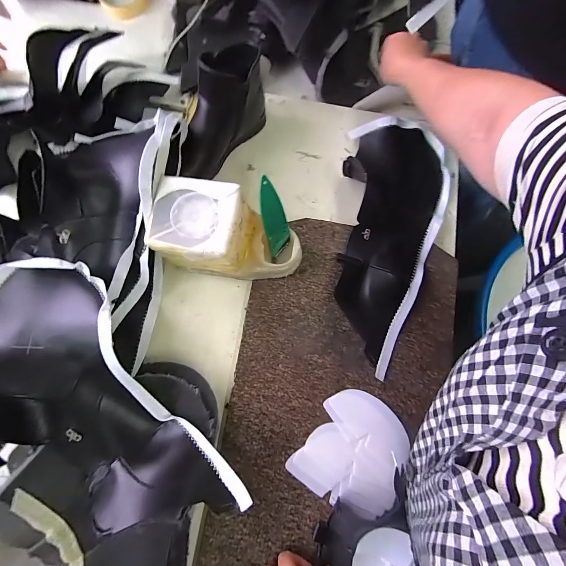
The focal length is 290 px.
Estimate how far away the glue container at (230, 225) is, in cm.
43.6
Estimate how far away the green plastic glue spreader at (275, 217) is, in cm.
41.4
